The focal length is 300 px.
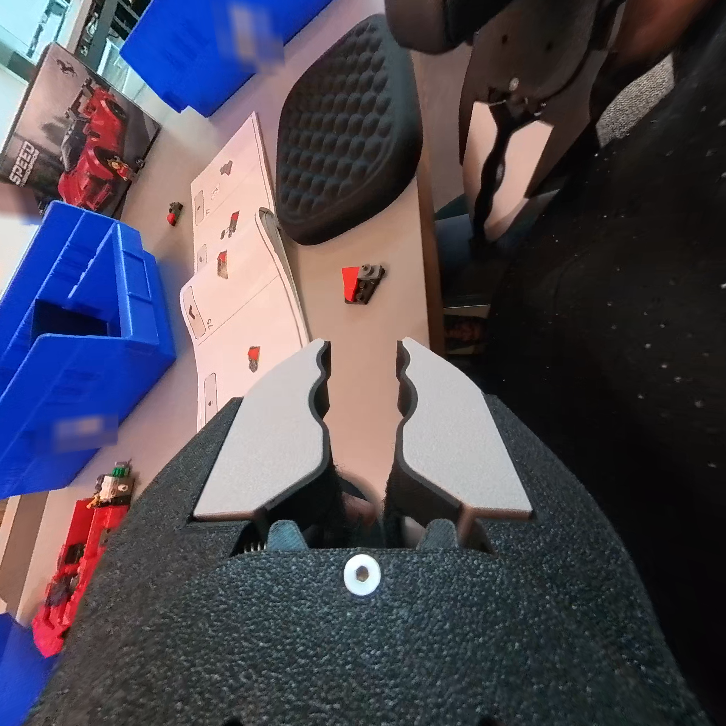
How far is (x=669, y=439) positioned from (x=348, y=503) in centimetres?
13.3

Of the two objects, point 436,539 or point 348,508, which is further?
point 348,508

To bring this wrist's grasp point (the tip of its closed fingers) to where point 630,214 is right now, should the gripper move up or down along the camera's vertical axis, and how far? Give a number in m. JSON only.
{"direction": "up", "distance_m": 0.054}

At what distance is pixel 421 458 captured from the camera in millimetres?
74

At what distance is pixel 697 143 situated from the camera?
0.113m

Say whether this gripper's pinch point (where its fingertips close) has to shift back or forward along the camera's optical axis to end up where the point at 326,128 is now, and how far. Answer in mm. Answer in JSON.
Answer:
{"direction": "forward", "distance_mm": 90}

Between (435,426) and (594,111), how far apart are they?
19.5cm

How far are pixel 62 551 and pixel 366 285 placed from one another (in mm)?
379

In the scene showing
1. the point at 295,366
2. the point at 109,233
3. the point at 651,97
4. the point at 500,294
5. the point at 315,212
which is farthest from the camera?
the point at 651,97

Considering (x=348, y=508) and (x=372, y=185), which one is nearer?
(x=348, y=508)

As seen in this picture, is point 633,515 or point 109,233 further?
point 109,233

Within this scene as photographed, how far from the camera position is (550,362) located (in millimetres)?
144

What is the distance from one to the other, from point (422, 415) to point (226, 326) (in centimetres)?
23.8

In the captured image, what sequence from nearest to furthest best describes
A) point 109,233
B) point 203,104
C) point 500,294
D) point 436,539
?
1. point 436,539
2. point 500,294
3. point 109,233
4. point 203,104

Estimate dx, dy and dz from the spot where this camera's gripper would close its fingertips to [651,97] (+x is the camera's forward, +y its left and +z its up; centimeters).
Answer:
(54.3, -65.1, 59.1)

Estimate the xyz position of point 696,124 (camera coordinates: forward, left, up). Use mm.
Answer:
(114, -125, 90)

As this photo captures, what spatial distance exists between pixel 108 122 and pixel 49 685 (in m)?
0.747

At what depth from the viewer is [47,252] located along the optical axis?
35.8cm

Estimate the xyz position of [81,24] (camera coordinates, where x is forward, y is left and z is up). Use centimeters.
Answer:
(167.6, 154.9, 186.3)

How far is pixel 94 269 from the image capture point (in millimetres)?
385

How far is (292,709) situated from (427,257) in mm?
189

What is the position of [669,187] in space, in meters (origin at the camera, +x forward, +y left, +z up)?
(0.118, -0.119, 0.068)

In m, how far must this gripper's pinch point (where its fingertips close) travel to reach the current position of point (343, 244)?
0.112

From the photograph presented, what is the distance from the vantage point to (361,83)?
0.728 ft

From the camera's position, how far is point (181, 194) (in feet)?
1.379

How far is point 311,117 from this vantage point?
0.249m

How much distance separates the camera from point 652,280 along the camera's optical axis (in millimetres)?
115
